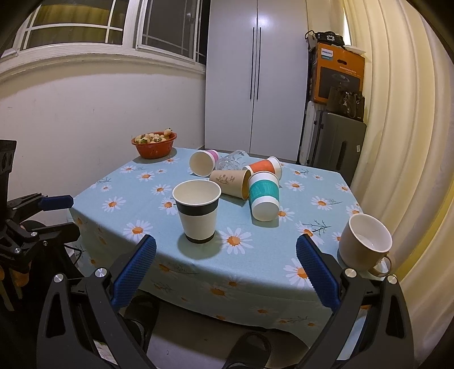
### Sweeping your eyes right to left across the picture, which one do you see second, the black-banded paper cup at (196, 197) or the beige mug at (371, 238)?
the black-banded paper cup

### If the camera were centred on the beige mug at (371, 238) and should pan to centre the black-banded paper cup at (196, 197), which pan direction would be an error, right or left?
right

